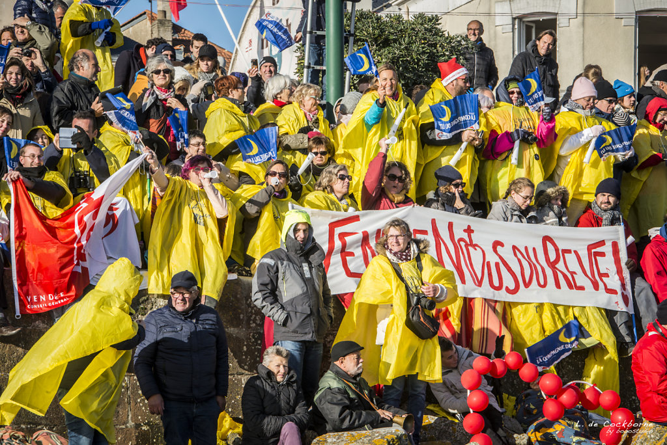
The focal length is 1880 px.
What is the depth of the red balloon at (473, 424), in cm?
1428.9
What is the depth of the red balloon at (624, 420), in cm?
1500.0
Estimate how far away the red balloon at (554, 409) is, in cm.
1455.5
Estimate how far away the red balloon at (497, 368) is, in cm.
1485.9
